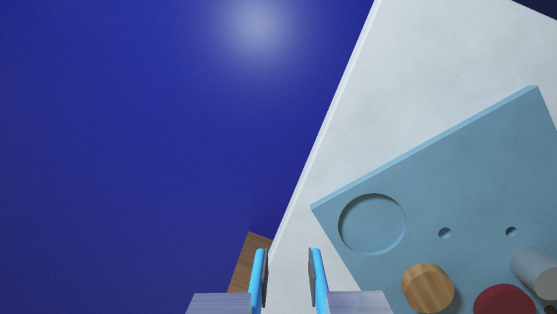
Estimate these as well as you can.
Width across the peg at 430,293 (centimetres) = 4
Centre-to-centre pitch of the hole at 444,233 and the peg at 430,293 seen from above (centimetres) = 5
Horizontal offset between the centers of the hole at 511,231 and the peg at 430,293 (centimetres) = 8
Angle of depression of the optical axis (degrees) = 76
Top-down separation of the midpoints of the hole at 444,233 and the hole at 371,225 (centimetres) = 6
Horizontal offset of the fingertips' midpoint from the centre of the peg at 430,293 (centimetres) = 15
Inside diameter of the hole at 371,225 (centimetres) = 5
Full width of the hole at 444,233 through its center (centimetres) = 1
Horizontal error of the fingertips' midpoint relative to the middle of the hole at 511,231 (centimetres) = 18
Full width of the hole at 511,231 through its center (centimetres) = 1
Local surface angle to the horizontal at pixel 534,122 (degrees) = 0
